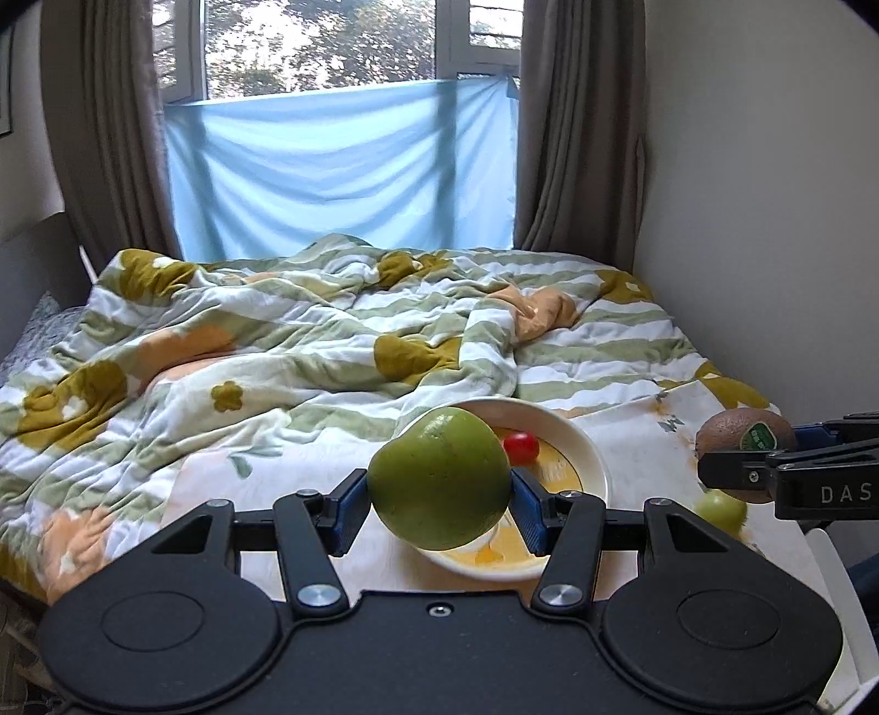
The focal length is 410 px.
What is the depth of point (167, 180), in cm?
104.5
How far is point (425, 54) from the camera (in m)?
1.09
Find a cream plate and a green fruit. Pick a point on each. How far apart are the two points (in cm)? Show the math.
Cream plate: pixel (569, 462), depth: about 37.8 cm
Green fruit: pixel (438, 482), depth: about 12.1 cm
Difference in the image plane: about 13.4 cm
Depth difference = 37.8 - 12.1 = 25.7 cm
Total distance = sqrt(difference in the image plane^2 + depth difference^2) = sqrt(13.4^2 + 25.7^2) = 29.0 cm
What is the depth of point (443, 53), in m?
1.07
